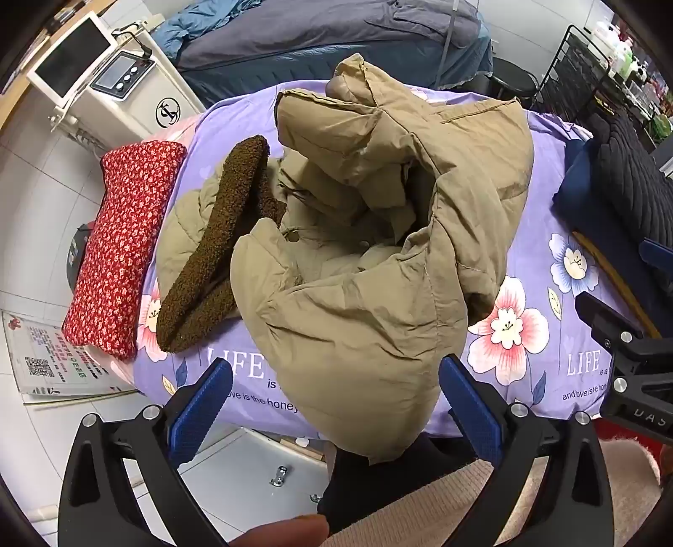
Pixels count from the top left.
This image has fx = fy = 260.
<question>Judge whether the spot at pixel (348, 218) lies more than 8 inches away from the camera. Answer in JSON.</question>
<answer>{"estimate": true}</answer>
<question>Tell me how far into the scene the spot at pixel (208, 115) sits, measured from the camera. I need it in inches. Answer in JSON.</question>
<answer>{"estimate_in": 19.6}</answer>
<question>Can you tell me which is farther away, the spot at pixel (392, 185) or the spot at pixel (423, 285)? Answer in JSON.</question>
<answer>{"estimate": "spot at pixel (392, 185)"}</answer>
